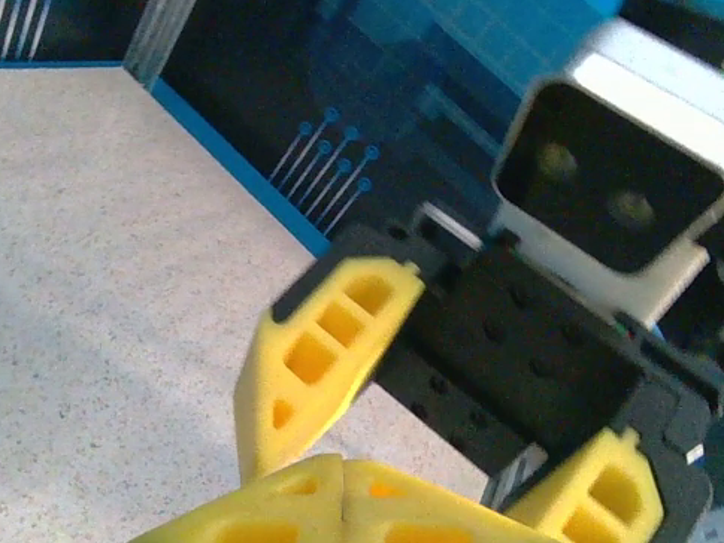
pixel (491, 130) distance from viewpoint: 68 cm.
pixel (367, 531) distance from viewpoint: 7 cm.
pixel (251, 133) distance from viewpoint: 81 cm.
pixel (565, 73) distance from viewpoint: 11 cm.
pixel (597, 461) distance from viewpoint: 13 cm.
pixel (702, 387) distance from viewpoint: 15 cm.
